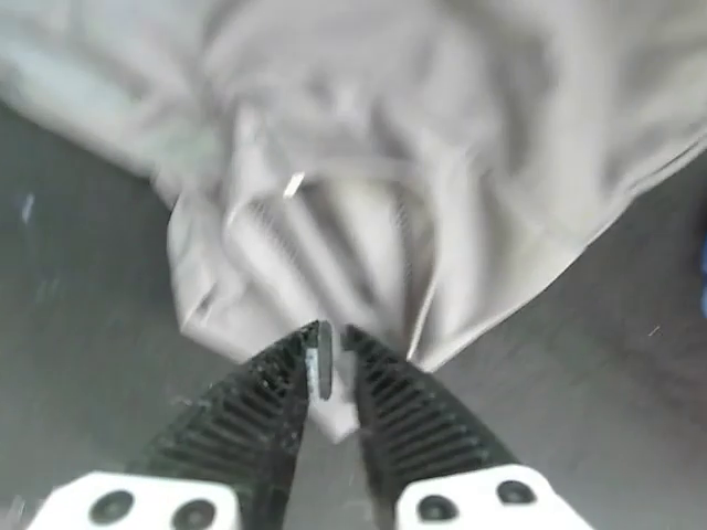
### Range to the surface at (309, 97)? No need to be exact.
158 mm

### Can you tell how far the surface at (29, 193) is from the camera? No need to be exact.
180 mm

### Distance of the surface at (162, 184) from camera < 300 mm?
Yes

